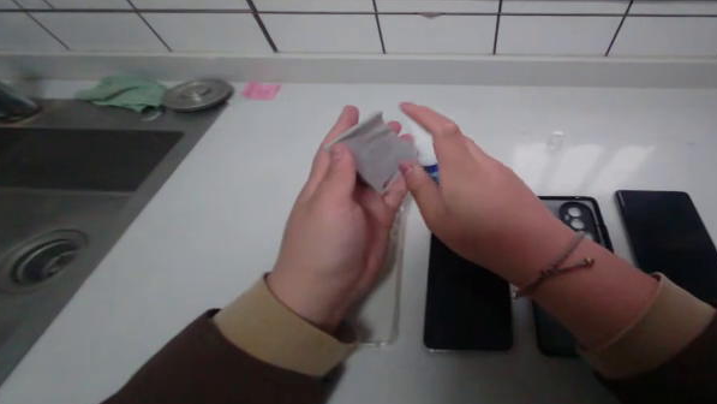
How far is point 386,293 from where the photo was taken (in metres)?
0.37

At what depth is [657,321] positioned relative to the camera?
0.22 m

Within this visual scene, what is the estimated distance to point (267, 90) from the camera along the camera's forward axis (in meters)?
0.55

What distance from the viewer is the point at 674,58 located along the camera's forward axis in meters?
0.38

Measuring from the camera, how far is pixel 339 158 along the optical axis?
0.29 m

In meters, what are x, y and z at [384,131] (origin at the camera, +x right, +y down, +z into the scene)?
(0.022, -0.080, 0.337)

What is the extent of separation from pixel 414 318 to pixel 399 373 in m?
0.04

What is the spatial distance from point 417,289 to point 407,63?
361mm

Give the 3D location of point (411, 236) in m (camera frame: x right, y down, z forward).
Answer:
(0.052, 0.041, 0.385)

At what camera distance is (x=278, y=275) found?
290 mm

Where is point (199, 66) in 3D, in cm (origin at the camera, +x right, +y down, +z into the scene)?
(-23.2, -26.2, 57.7)

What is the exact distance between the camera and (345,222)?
274 mm

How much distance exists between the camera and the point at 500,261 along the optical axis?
0.855 ft

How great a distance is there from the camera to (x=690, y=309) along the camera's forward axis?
0.22 m
